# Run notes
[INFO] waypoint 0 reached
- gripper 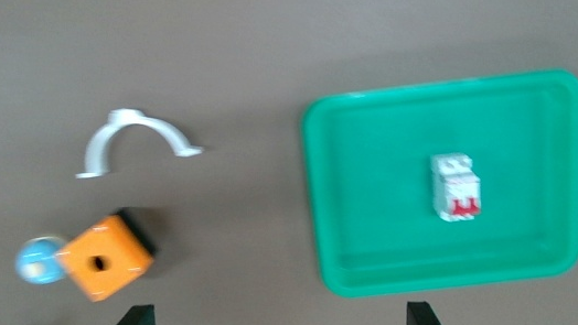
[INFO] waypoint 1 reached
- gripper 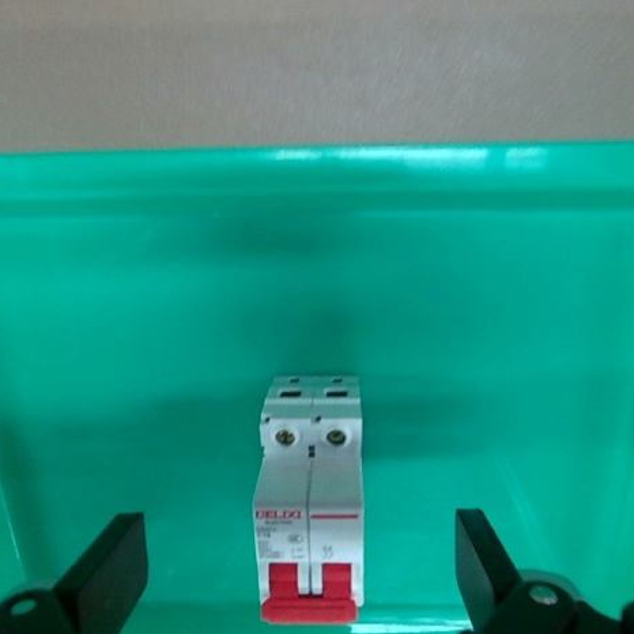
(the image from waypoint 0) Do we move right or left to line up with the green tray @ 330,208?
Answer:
right
